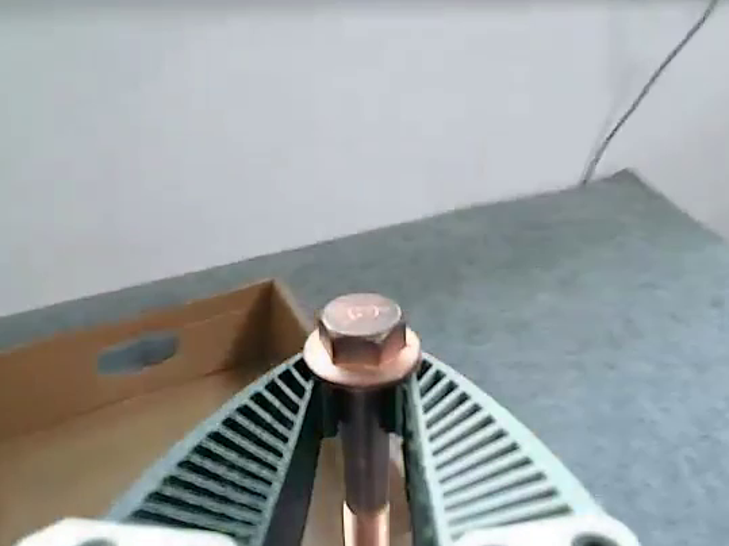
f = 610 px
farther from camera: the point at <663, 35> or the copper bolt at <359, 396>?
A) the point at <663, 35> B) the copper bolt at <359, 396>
A
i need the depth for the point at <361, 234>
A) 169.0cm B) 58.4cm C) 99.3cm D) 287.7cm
B
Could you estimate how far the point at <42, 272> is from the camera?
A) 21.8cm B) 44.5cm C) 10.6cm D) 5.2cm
B
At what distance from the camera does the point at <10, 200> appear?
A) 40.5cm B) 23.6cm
A
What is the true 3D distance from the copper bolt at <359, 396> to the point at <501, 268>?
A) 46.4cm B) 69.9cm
A
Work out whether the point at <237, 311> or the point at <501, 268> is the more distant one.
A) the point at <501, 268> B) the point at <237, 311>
A
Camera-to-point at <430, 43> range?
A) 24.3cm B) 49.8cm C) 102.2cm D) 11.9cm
B
